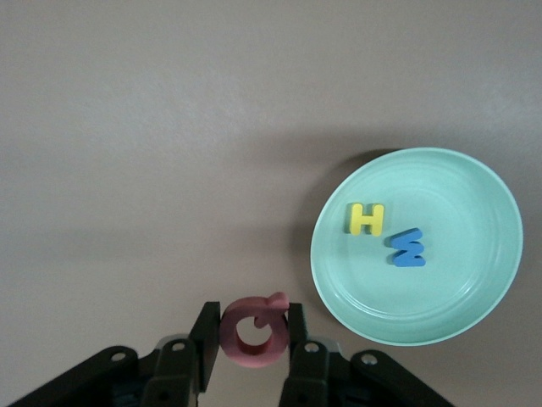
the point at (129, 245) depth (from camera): 34.1 cm
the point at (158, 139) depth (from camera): 31.7 cm
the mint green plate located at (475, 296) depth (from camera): 33.0 cm
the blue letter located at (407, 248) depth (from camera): 32.5 cm
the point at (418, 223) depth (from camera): 32.6 cm
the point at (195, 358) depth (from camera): 11.1 cm
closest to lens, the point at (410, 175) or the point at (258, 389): The point at (410, 175)
